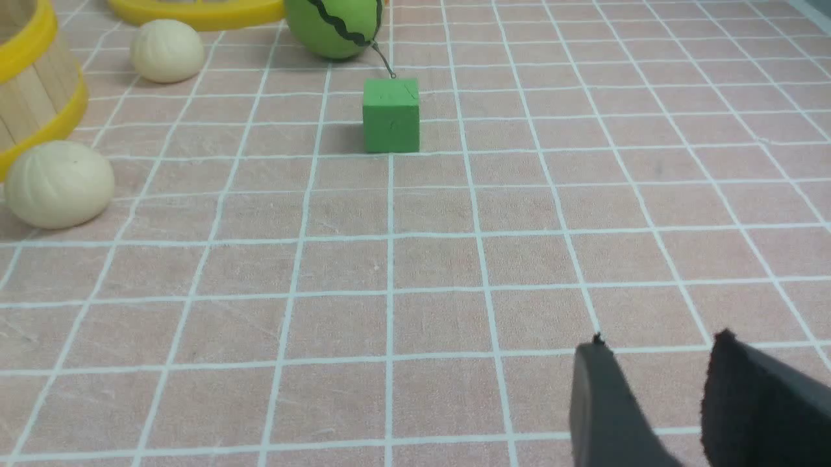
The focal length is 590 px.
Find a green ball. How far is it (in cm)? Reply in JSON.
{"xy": [333, 24], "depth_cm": 43.2}
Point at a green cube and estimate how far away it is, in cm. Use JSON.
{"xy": [391, 95], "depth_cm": 36.6}
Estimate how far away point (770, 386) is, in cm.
9.1
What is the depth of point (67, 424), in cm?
23.8
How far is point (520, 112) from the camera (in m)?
0.41
